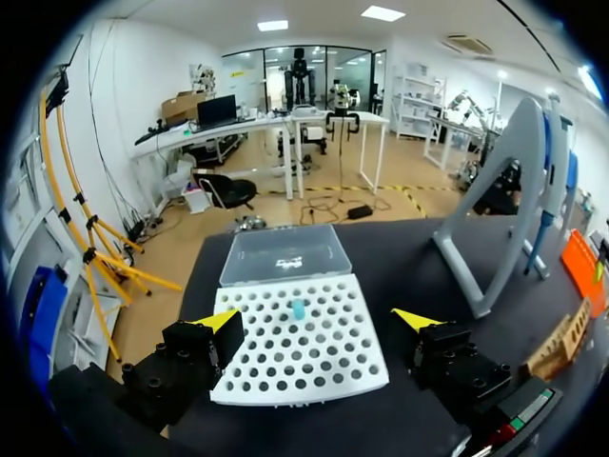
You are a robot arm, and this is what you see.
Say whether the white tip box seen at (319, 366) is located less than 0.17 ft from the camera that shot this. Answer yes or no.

no

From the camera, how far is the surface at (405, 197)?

about 6.1 ft

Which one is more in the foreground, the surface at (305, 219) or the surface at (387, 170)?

the surface at (305, 219)

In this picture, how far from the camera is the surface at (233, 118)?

about 4.6 ft

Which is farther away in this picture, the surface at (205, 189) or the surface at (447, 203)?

the surface at (447, 203)

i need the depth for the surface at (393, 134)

about 12.7 ft

